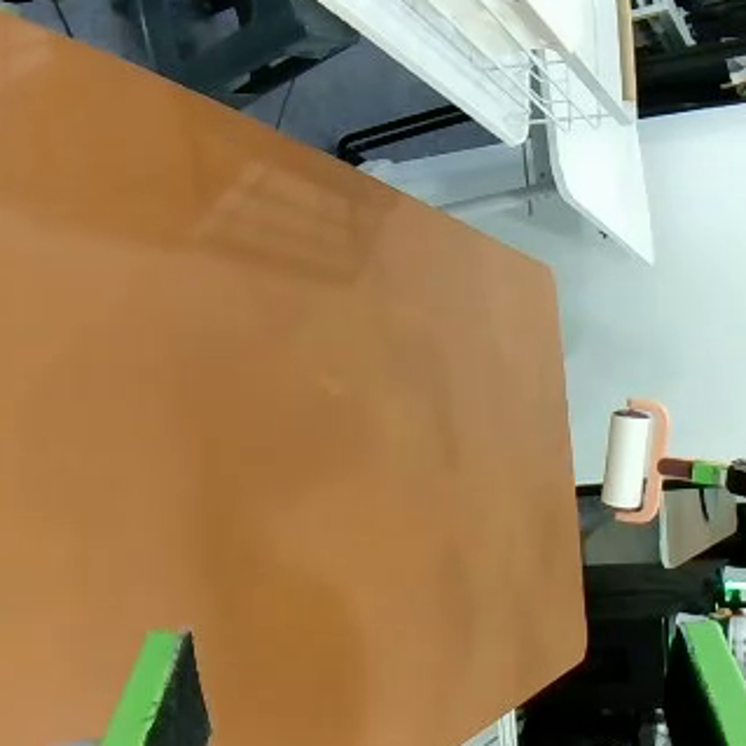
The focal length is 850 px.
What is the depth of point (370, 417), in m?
0.775
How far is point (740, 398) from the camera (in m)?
2.054
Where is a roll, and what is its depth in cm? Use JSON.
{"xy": [630, 429], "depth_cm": 90.2}
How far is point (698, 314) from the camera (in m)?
2.079
